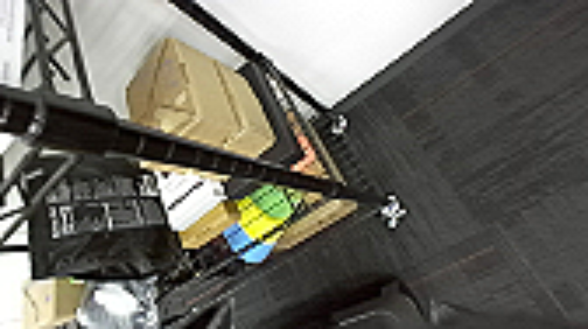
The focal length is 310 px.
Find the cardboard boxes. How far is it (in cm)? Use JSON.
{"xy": [197, 96], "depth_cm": 46.6}
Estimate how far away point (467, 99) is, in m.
0.966
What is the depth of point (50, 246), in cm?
51.8
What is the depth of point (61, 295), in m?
0.791
